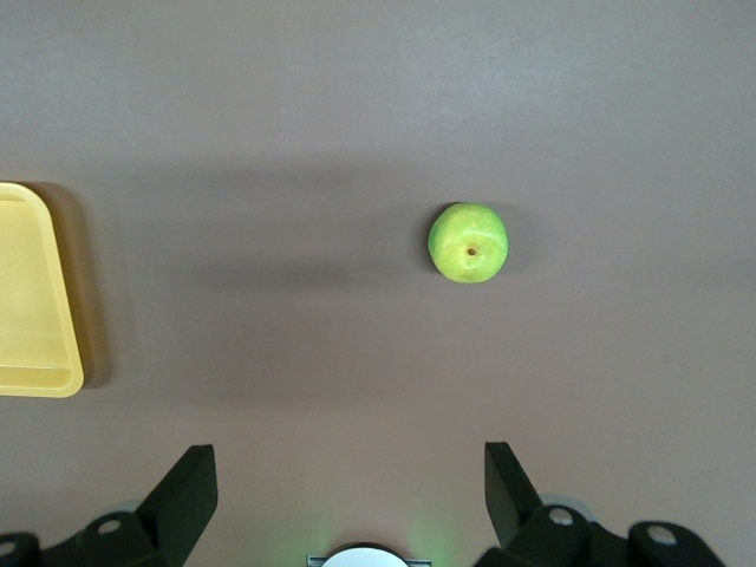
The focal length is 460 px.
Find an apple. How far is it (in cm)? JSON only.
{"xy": [470, 242], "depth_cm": 44.3}
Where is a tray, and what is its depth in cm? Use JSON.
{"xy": [37, 294], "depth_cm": 54.5}
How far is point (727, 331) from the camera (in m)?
0.530
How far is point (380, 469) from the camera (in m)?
0.619
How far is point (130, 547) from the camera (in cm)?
9.6
